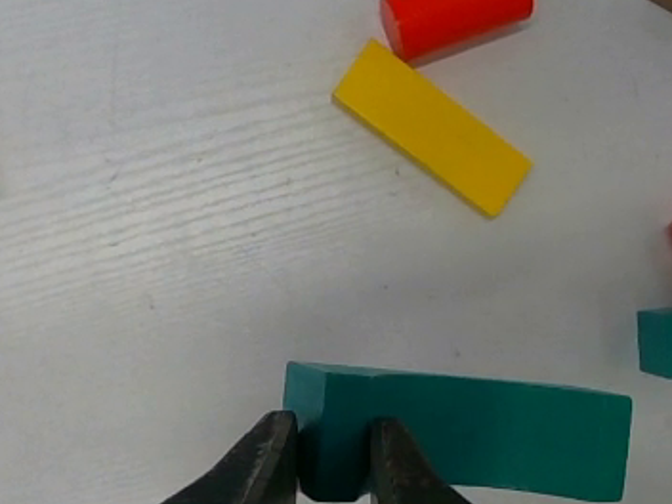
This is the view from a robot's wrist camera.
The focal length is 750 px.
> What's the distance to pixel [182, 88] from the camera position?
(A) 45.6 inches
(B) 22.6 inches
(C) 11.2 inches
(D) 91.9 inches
C
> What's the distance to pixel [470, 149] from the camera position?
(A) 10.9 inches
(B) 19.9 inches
A
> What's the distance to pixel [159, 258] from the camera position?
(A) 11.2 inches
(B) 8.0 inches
A
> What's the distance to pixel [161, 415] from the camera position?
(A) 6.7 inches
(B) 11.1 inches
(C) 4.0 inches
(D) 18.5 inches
B
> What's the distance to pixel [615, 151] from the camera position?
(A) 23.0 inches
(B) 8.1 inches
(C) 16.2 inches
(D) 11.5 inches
D
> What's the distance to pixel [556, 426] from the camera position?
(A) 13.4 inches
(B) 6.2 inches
B
